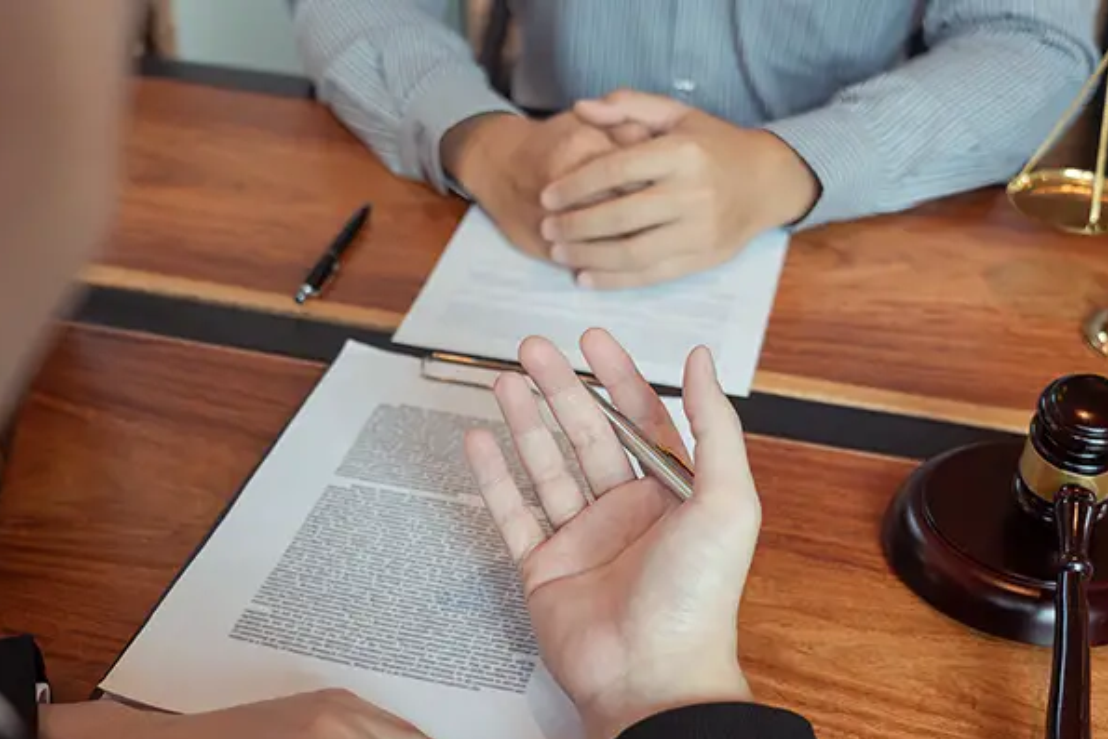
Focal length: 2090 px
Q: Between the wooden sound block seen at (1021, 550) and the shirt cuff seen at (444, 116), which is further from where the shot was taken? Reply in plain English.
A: As for the shirt cuff seen at (444, 116) and the wooden sound block seen at (1021, 550), the farther away is the shirt cuff.
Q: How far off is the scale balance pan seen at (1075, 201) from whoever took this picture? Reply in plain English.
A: The distance between the camera and the scale balance pan seen at (1075, 201) comes out to 1.180 m.
